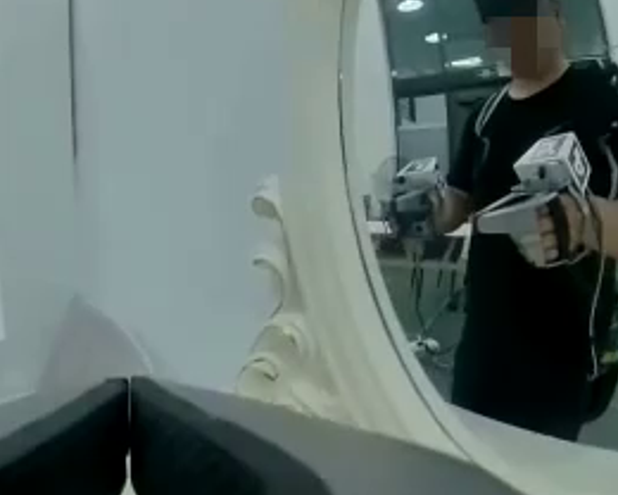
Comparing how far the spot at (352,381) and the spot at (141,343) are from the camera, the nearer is the spot at (352,381).
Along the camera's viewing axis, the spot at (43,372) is 790mm out.
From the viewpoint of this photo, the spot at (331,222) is 330mm away.
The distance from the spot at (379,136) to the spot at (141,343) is 613mm.
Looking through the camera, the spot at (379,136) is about 336mm away.
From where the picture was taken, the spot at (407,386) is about 326mm away.
